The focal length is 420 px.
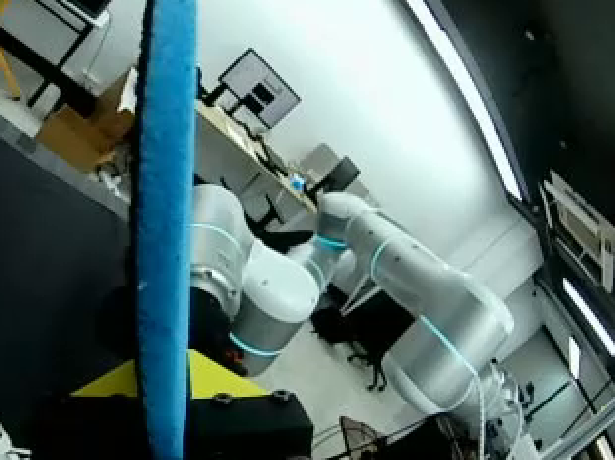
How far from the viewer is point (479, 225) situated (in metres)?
5.081

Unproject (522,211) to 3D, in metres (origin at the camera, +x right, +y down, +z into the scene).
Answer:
(2.663, -0.157, 4.620)

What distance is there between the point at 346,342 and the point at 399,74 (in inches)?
104.66

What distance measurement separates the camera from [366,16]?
3137mm

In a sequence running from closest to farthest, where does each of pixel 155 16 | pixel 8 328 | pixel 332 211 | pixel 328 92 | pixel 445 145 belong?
pixel 155 16
pixel 8 328
pixel 332 211
pixel 328 92
pixel 445 145

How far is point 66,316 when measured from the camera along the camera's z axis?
2.014 ft

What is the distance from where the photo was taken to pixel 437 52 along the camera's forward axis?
3.528 metres

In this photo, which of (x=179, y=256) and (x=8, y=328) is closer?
(x=179, y=256)

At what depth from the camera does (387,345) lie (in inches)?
173.39

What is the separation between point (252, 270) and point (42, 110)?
2.617m

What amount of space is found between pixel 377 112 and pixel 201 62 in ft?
5.397

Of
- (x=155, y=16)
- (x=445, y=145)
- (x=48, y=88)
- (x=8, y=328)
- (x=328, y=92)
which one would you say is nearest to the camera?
(x=155, y=16)

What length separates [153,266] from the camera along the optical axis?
2.44 inches

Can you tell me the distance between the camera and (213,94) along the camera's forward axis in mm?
2829

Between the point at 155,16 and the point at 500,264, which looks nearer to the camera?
the point at 155,16

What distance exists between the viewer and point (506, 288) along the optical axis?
5415 millimetres

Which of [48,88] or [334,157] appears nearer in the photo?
[48,88]

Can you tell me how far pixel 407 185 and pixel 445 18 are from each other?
5.898 ft

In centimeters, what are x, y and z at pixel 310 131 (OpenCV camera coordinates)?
(4.4, -84.3, 360.1)

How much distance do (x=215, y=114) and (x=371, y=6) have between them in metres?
1.617

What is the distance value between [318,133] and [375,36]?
0.998 meters

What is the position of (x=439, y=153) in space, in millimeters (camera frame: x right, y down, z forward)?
(1413, -743, 4199)

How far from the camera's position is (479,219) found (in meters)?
5.018
